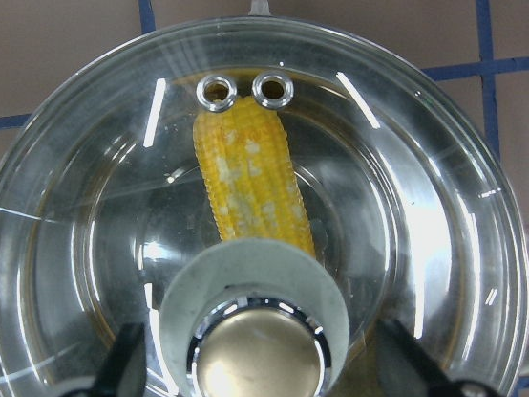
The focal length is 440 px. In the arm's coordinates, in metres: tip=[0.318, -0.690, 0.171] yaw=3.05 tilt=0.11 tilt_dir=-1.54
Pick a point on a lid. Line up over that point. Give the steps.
Lid: at (96, 209)
Spot straight below the gripper: (259, 339)
Error right in the picture ≈ -0.086 m
Error up in the picture ≈ 0.042 m
Picture right, in the arm's axes = (cos(yaw), sin(yaw)) = (cos(3.05), sin(3.05)) = (-0.996, 0.091)
Picture up, in the arm's axes = (-sin(yaw), cos(yaw)) = (-0.091, -0.996)
Move = error right * picture right + error up * picture up = -0.086 * (-0.996, 0.091) + 0.042 * (-0.091, -0.996) = (0.082, -0.050) m
New position = tip + move = (0.318, -0.690) + (0.082, -0.050) = (0.400, -0.740) m
Distance to move = sqrt(0.082^2 + (-0.050)^2) = 0.096 m
Lined up already (within 0.02 m)? 0.096 >= 0.02, so no
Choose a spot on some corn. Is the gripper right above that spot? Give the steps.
Corn: at (239, 142)
Spot straight below the gripper: (259, 339)
Error right in the picture ≈ -0.005 m
Error up in the picture ≈ 0.077 m
Picture right, in the arm's axes = (cos(yaw), sin(yaw)) = (cos(3.05), sin(3.05)) = (-0.996, 0.091)
Picture up, in the arm's axes = (-sin(yaw), cos(yaw)) = (-0.091, -0.996)
Move = error right * picture right + error up * picture up = -0.005 * (-0.996, 0.091) + 0.077 * (-0.091, -0.996) = (-0.002, -0.077) m
New position = tip + move = (0.318, -0.690) + (-0.002, -0.077) = (0.316, -0.767) m
Distance to move = sqrt((-0.002)^2 + (-0.077)^2) = 0.077 m
Lined up (within 0.02 m)? 0.077 >= 0.02, so no
